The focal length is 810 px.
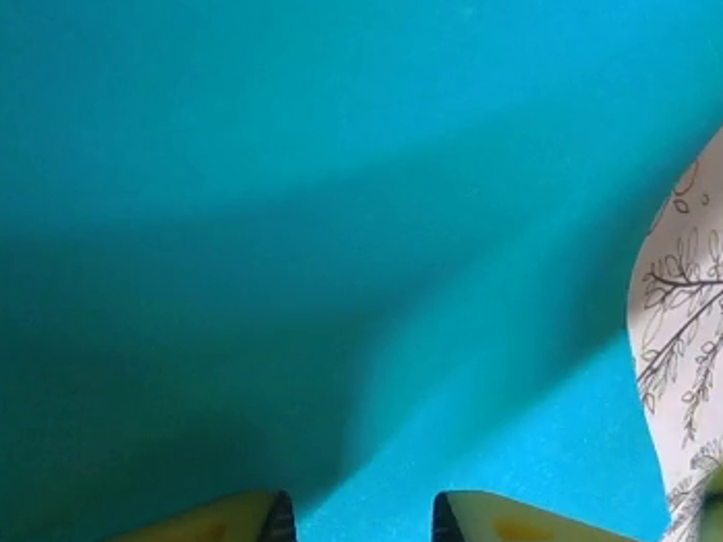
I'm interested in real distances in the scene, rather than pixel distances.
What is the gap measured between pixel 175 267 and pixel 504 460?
0.070 m

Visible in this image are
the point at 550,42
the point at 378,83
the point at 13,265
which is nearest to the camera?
the point at 13,265

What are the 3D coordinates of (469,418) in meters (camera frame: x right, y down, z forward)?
(0.015, 0.021, 0.117)

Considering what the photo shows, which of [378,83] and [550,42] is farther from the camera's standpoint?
[550,42]

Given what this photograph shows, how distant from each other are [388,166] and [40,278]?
41mm

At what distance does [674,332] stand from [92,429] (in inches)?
4.70

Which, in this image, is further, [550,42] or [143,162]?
[550,42]

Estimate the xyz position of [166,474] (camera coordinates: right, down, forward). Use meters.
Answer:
(-0.020, 0.021, 0.083)

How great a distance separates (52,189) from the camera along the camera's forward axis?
6.6cm

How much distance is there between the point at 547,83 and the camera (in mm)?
110

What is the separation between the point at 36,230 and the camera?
0.218ft

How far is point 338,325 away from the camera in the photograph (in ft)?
0.307

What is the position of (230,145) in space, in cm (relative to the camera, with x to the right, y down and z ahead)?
(-1.3, -1.2, 7.7)

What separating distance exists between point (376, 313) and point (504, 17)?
1.59 inches

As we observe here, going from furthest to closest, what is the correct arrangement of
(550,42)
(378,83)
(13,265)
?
1. (550,42)
2. (378,83)
3. (13,265)

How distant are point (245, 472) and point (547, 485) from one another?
0.066 meters

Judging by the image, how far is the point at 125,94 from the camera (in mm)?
68

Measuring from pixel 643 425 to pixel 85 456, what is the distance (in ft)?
0.380

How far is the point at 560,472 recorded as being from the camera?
0.139 m

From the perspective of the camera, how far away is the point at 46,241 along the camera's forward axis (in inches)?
2.64

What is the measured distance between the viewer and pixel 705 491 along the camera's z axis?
0.362ft

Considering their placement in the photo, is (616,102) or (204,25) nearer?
(204,25)

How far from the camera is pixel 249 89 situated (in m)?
0.076
